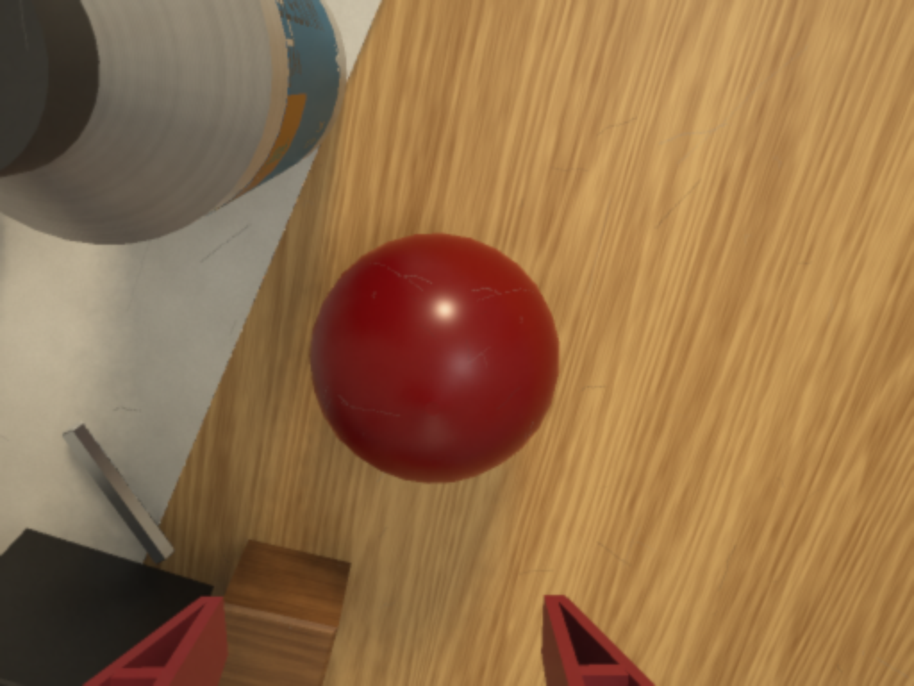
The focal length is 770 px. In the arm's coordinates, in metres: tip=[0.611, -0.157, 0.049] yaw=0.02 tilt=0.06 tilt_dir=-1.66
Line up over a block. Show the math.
Block: pixel (282, 617)
Where the gripper would land: (403, 464)
Error right in the picture ≈ -0.038 m
Error up in the picture ≈ -0.065 m
Picture right, in the arm's axes = (cos(yaw), sin(yaw)) = (cos(0.02), sin(0.02)) = (1.000, 0.020)
Picture up, in the arm's axes = (-sin(yaw), cos(yaw)) = (-0.020, 1.000)
Move = error right * picture right + error up * picture up = -0.038 * (1.000, 0.020) + (-0.065) * (-0.020, 1.000) = (-0.037, -0.066) m
New position = tip + move = (0.611, -0.157) + (-0.037, -0.066) = (0.574, -0.223) m
Distance to move = sqrt((-0.037)^2 + (-0.066)^2) = 0.076 m
Lined up already (within 0.02 m)? 0.076 >= 0.02, so no
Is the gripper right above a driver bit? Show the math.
Driver bit: pixel (118, 492)
Where the gripper would land: (403, 464)
Error right in the picture ≈ -0.095 m
Error up in the picture ≈ -0.038 m
Picture right, in the arm's axes = (cos(yaw), sin(yaw)) = (cos(0.02), sin(0.02)) = (1.000, 0.020)
Picture up, in the arm's axes = (-sin(yaw), cos(yaw)) = (-0.020, 1.000)
Move = error right * picture right + error up * picture up = -0.095 * (1.000, 0.020) + (-0.038) * (-0.020, 1.000) = (-0.094, -0.040) m
New position = tip + move = (0.611, -0.157) + (-0.094, -0.040) = (0.517, -0.197) m
Distance to move = sqrt((-0.094)^2 + (-0.040)^2) = 0.102 m
Lined up (within 0.02 m)? 0.102 >= 0.02, so no
